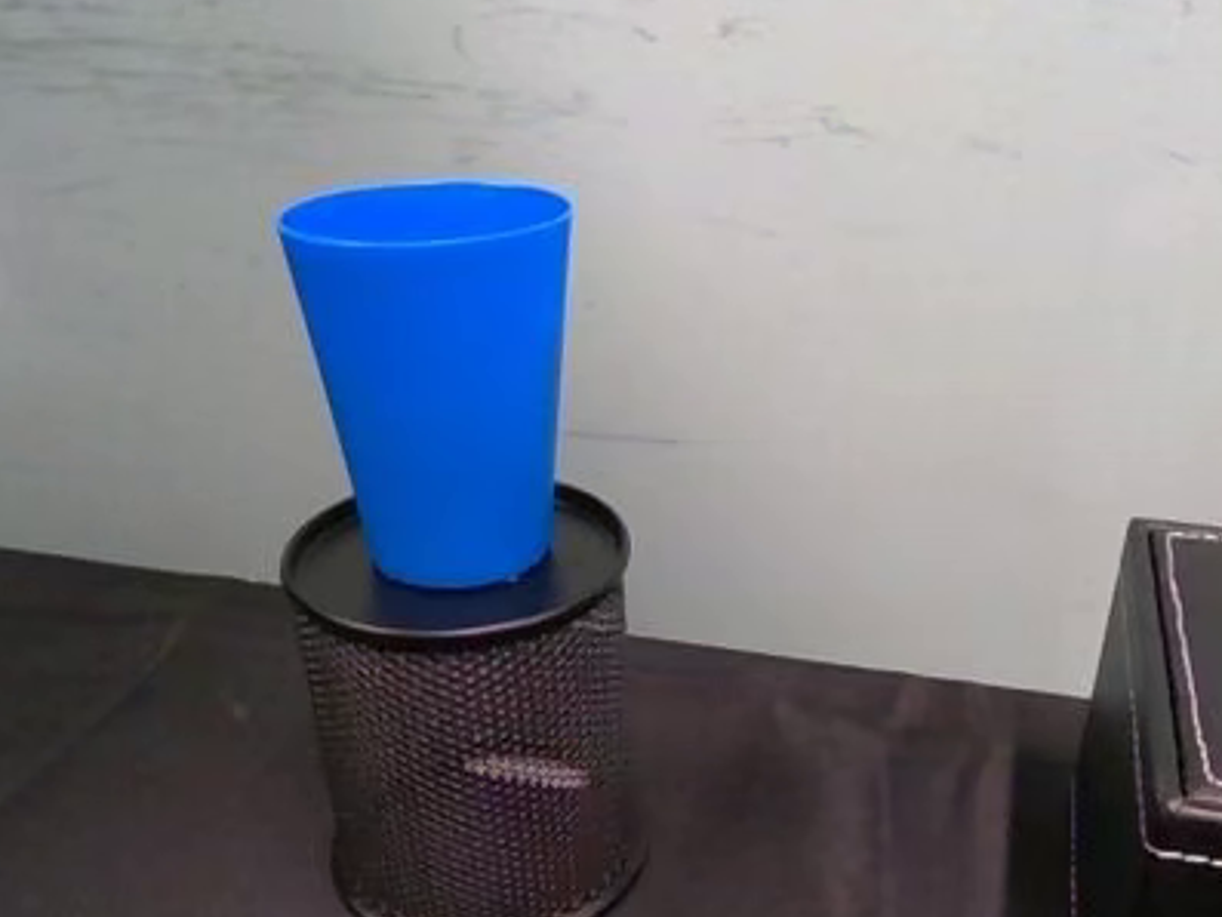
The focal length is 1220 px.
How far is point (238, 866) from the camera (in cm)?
34.0
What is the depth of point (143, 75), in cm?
69.4
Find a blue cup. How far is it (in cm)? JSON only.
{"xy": [426, 284], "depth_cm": 23.8}
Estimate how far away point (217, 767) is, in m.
0.378
